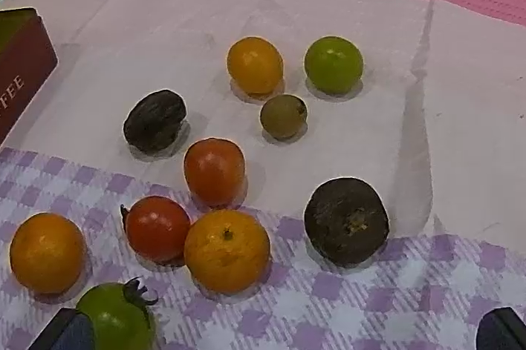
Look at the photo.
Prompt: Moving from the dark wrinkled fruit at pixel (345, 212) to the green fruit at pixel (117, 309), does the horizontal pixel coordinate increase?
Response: no

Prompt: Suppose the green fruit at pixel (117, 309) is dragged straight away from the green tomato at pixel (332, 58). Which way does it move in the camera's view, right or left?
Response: left

